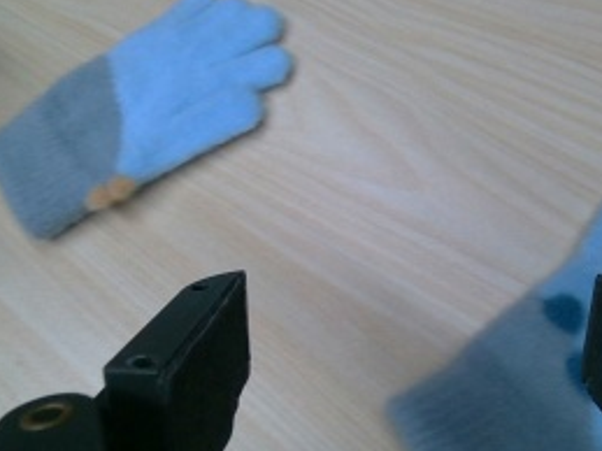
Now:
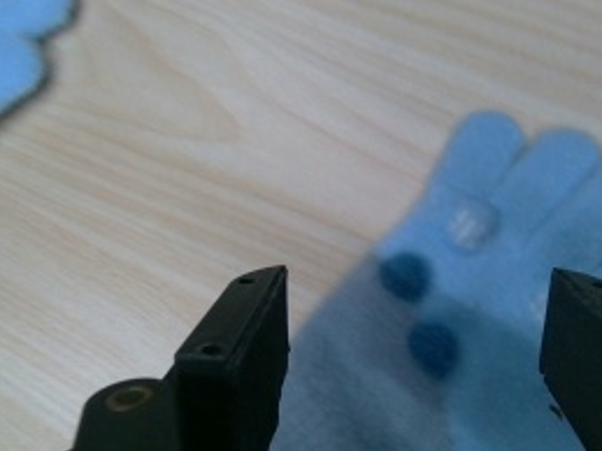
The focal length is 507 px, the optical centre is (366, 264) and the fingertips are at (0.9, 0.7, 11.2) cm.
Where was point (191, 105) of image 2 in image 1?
[379, 157]
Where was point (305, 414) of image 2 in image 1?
[468, 417]
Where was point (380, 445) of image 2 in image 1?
out of view
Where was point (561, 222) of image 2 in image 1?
out of view
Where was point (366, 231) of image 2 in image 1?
[522, 276]
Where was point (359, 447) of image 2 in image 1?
[513, 449]
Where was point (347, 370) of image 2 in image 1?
[509, 383]
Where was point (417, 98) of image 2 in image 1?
[569, 177]
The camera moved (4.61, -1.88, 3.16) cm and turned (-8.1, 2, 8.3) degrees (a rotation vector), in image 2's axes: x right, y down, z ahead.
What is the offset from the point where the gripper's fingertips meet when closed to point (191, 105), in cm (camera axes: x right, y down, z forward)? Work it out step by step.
In image 1: (379, 157)
Lens distortion: small
Without the rotation = (379, 157) rotated by (8.1, -2, -8.3) degrees = (340, 80)
Parallax in x = 340 - 191 = 149 px
Pixels from centre = 340 - 366 = -26 px
Depth = (focal length * move right - pixels from centre * move ahead) / parallax = (507 * 4.61 - (-26) * 3.16) / 149 = (2337.27 - (-82.16)) / 149 = 2419.43 / 149 = 16.2 cm
Right of the camera = (x - centre x) * depth / focal length = (191 - 366) * 16.2 / 507 = -5.6 cm
Down from the camera = (y - centre y) * depth / focal length = (105 - 264) * 16.2 / 507 = -5.1 cm
Offset = (right, down, depth) - fingertips = (-5.6, -5.1, 16.2) - (0.9, 0.7, 11.2) = (-6.5, -5.8, 5.0) cm
Would the fingertips close on that exact spot? no
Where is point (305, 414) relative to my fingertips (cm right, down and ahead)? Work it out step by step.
In image 1: (468, 417)
Lens distortion: small
Without the rotation = (468, 417) rotated by (8.1, -2, -8.3) degrees = (462, 327)
Parallax in x = 462 - 305 = 157 px
Pixels from centre = 462 - 366 = 96 px
Depth = (focal length * move right - pixels from centre * move ahead) / parallax = (507 * 4.61 - 96 * 3.16) / 157 = (2337.27 - 303.36) / 157 = 2033.91 / 157 = 13.0 cm
Right of the camera = (x - centre x) * depth / focal length = (305 - 366) * 13.0 / 507 = -1.6 cm
Down from the camera = (y - centre y) * depth / focal length = (414 - 264) * 13.0 / 507 = 3.8 cm
Offset = (right, down, depth) - fingertips = (-1.6, 3.8, 13.0) - (0.9, 0.7, 11.2) = (-2.5, 3.1, 1.8) cm
Would the fingertips close on that exact spot? no
